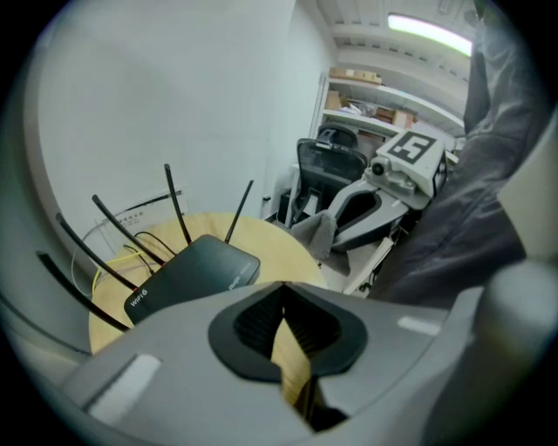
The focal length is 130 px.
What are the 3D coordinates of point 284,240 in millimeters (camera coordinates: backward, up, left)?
(-402, -58, -10)

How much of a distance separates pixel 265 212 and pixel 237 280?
1249 mm

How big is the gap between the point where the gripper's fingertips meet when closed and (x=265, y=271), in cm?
20.8

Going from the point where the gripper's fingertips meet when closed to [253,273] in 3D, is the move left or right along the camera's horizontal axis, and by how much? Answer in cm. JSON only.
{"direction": "left", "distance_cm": 6.3}

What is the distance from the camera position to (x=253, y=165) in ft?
2.23

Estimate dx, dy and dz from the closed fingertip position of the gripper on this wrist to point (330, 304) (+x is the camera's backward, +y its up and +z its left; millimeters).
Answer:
(43, 5, -21)

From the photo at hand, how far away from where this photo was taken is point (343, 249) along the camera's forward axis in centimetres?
14.4

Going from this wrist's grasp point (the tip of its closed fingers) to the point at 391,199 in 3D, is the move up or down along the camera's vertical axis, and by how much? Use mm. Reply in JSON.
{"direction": "up", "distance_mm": 80}

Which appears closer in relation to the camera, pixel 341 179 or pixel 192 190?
pixel 192 190

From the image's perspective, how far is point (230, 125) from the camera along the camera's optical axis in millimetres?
447

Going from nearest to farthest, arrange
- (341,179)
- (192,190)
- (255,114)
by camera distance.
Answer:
1. (192,190)
2. (255,114)
3. (341,179)

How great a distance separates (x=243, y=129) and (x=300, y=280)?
0.64 m

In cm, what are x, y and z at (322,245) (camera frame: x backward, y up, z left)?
(-14.0, -2.5, -4.5)

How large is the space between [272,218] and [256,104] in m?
1.27

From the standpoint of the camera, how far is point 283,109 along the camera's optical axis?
88.8 cm

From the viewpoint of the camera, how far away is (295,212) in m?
1.10

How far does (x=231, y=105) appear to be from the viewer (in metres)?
0.40

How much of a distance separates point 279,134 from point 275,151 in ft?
0.49

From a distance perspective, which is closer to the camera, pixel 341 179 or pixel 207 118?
pixel 207 118

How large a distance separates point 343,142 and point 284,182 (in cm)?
91.2

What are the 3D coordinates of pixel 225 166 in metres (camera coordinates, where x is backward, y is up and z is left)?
(-0.533, 0.247, 0.248)

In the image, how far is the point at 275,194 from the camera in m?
1.44

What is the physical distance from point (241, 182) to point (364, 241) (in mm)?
653

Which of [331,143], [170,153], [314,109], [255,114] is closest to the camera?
[170,153]

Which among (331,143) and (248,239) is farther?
(331,143)

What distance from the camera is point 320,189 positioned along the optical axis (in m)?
0.87

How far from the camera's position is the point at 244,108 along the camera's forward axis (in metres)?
0.45
